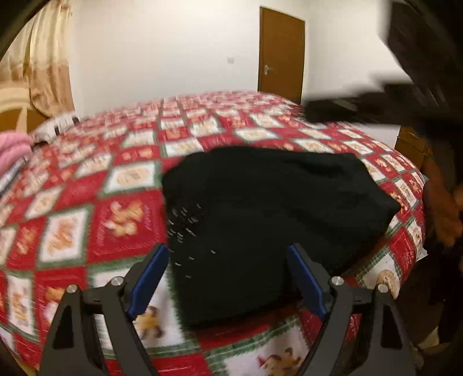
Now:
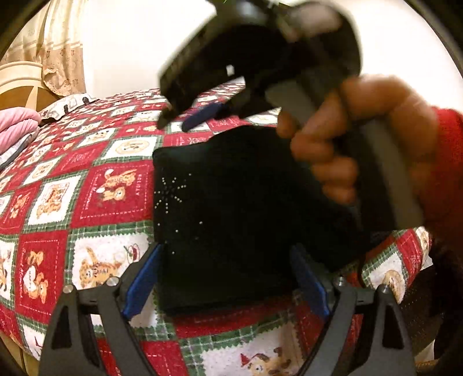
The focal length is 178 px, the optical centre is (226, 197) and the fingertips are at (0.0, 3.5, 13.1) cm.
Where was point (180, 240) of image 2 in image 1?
[193, 264]
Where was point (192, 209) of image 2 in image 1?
[203, 239]
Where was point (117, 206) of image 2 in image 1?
[131, 241]
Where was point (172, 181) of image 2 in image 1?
[181, 212]
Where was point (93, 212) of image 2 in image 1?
[108, 248]
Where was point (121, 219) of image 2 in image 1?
[138, 253]
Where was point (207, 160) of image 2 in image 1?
[211, 184]
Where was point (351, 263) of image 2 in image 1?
[346, 270]
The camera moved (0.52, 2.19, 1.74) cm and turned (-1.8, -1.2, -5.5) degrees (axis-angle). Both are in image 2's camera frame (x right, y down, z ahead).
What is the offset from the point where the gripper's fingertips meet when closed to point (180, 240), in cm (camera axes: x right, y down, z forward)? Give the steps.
Same point in image 1: (193, 264)
Lens distortion: too large to triangulate
Estimated depth ≈ 11.1 cm
Right of the camera ≈ -3.0 cm
Down from the camera ≈ 2.8 cm
Offset = (right, down, depth) − fingertips = (-3.0, 2.8, 11.1) − (0.0, 3.5, 13.1) = (-3.0, -0.7, -2.0) cm
Between the fingers? maybe
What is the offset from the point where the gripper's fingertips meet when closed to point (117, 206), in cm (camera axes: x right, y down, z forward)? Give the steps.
Same point in image 1: (131, 241)
Lens distortion: too large to triangulate
Estimated depth ≈ 14.3 cm
Right of the camera ≈ -10.2 cm
Down from the camera ≈ 0.8 cm
Offset = (right, down, depth) − fingertips = (-10.2, 0.8, 14.3) − (0.0, 3.5, 13.1) = (-10.2, -2.7, 1.2) cm
Between the fingers? no
